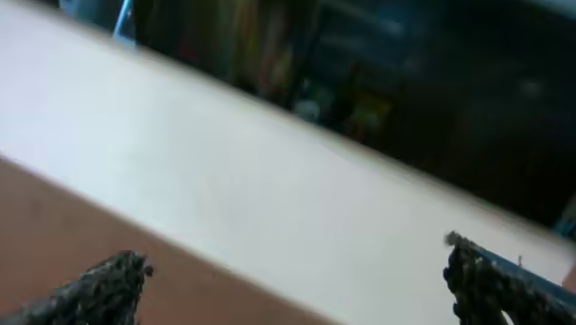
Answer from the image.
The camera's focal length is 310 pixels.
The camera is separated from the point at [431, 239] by 25.3 inches.
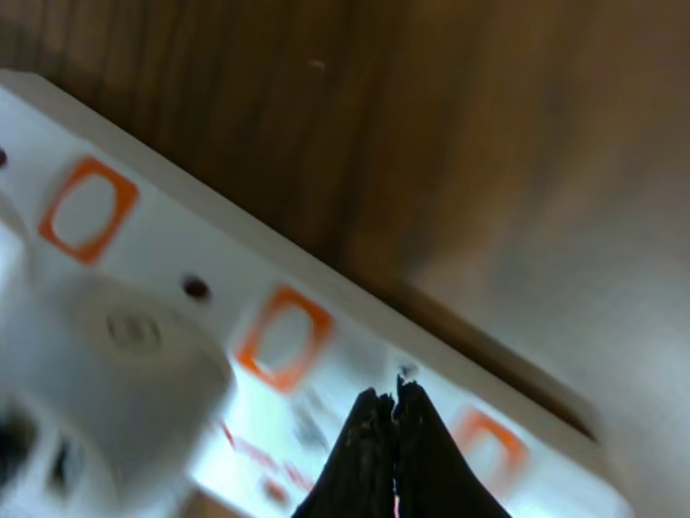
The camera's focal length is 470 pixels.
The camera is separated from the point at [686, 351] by 4.3 inches.
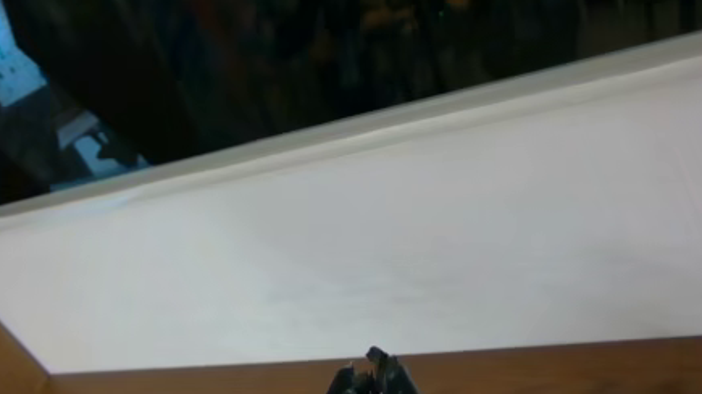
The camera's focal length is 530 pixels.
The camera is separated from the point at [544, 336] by 27.7 inches.
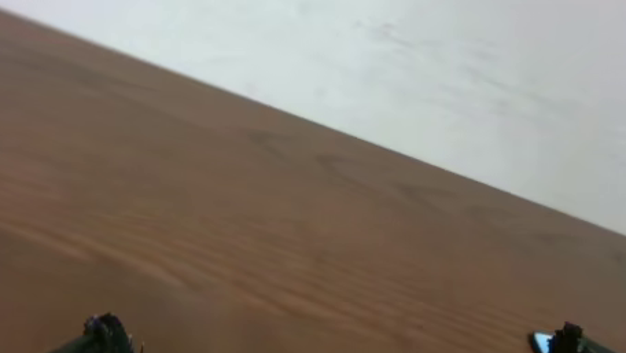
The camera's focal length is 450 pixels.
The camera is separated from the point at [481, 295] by 16.0 inches.
